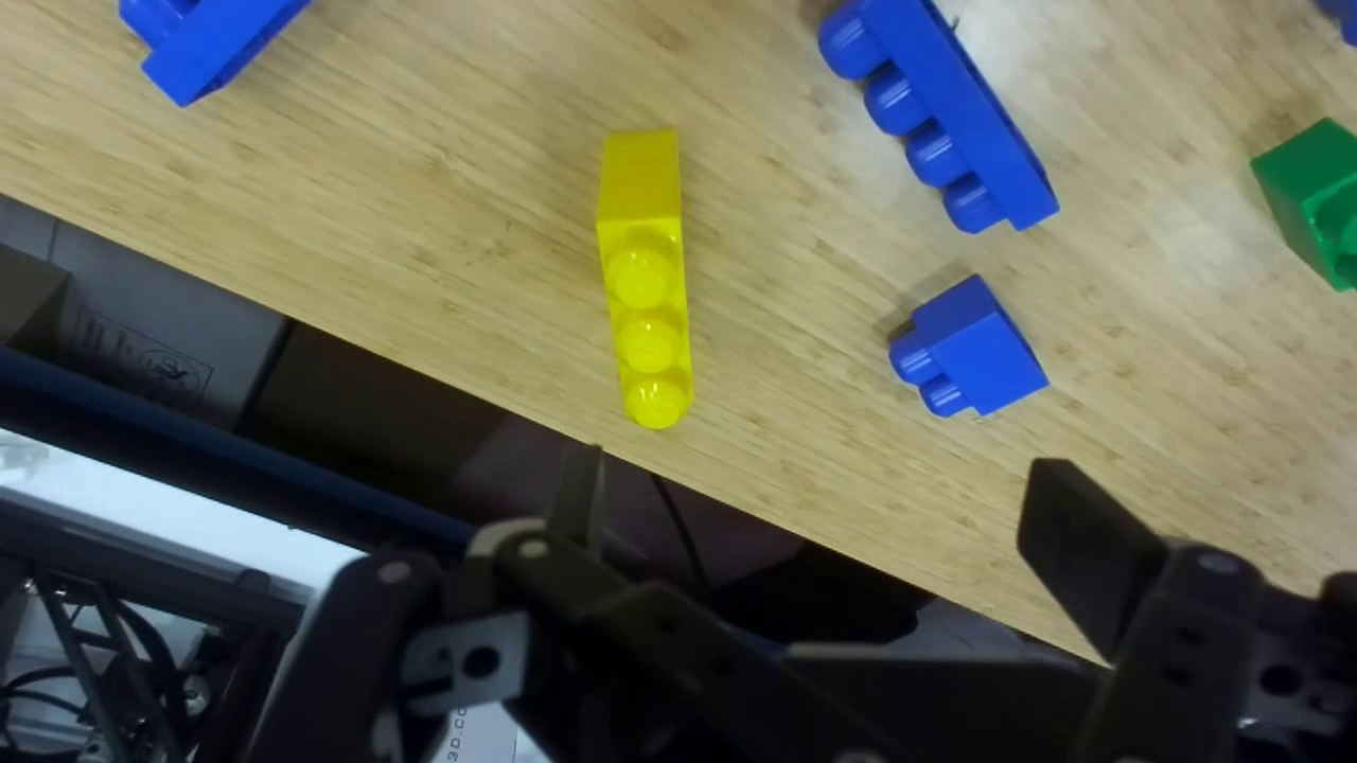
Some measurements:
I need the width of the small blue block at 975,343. around 56 millimetres
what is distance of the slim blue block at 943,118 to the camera around 297 millimetres
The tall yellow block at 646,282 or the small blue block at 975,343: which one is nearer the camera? the tall yellow block
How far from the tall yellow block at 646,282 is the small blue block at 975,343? around 188 millimetres
